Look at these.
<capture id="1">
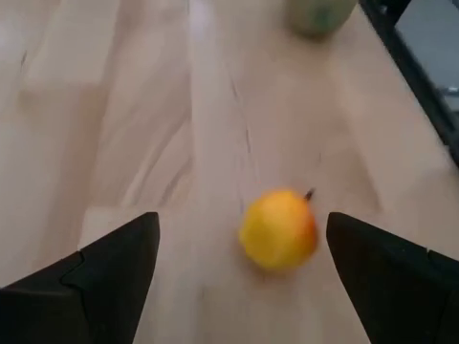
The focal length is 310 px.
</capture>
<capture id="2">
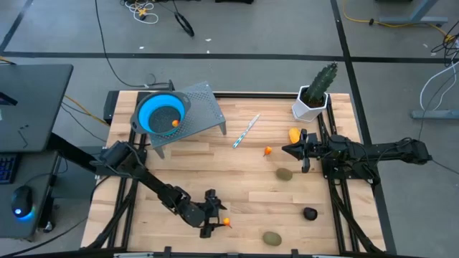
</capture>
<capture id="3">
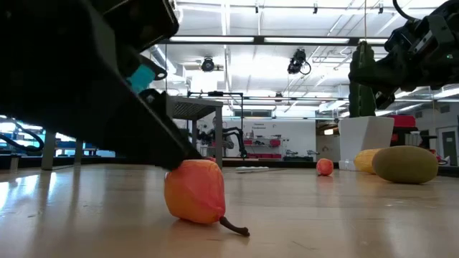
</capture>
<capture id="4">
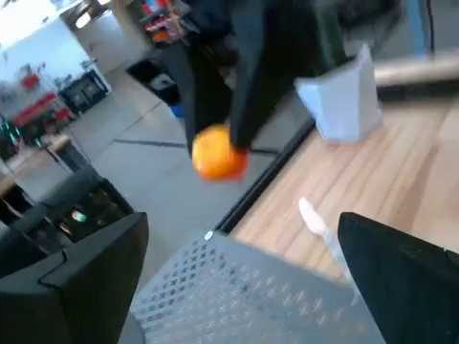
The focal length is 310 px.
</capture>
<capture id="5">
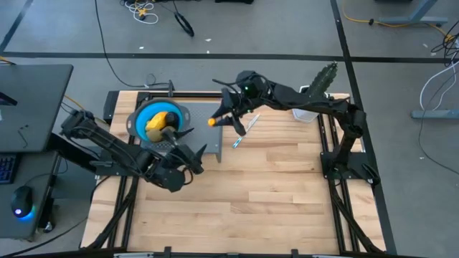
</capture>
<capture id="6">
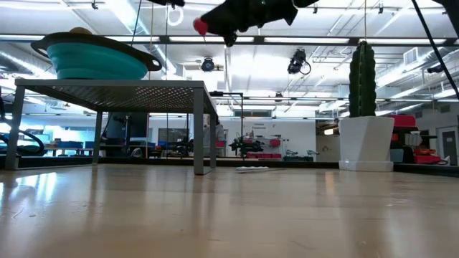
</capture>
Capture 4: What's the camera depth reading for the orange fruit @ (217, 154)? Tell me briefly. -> The z-distance from the camera to the orange fruit @ (217, 154) is 0.163 m.
